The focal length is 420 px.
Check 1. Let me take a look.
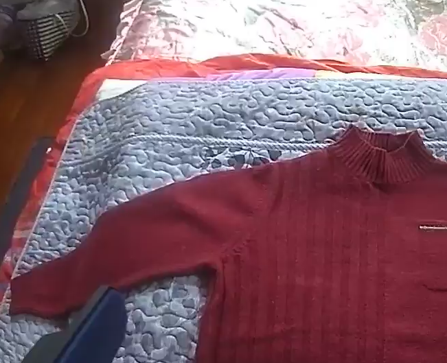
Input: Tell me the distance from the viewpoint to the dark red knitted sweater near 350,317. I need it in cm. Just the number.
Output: 50.8
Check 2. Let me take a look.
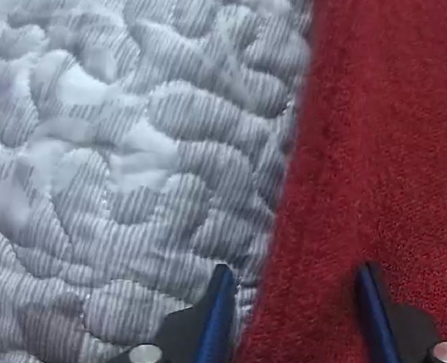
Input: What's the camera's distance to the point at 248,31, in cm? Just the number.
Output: 14.2
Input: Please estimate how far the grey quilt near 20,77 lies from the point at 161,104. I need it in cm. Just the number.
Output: 5.5
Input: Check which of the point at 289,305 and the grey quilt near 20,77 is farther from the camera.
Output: grey quilt near 20,77
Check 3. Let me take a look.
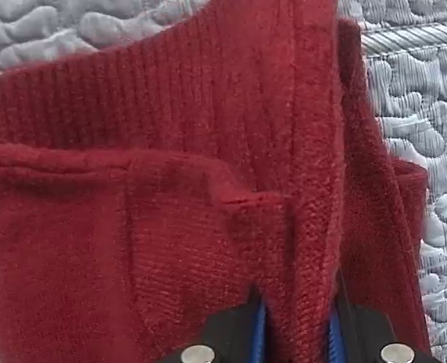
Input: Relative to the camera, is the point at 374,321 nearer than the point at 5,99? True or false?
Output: True.
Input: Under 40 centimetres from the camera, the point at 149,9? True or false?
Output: True.
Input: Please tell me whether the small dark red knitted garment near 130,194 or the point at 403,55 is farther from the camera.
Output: point at 403,55
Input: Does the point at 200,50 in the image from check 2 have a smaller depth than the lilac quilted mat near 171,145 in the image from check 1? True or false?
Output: True.
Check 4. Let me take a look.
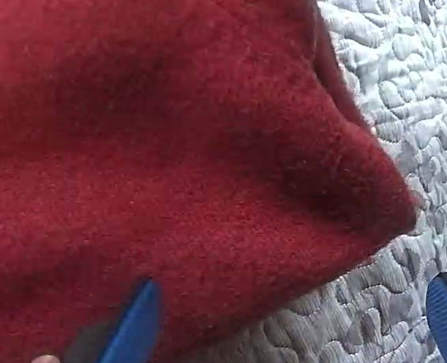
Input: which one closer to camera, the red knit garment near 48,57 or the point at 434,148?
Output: red knit garment near 48,57
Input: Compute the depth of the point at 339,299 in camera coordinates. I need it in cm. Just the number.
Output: 23.1
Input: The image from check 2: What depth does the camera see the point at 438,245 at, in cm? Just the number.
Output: 12.1
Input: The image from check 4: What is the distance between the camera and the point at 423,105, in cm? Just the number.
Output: 27.8
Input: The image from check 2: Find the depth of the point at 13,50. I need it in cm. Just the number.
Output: 13.8
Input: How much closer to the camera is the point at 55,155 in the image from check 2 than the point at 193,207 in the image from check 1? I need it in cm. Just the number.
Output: 50.5
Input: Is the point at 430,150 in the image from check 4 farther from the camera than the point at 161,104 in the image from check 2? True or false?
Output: True.
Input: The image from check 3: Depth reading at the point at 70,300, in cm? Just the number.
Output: 18.6
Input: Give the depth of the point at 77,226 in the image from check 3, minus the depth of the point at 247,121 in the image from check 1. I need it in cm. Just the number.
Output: -53.7
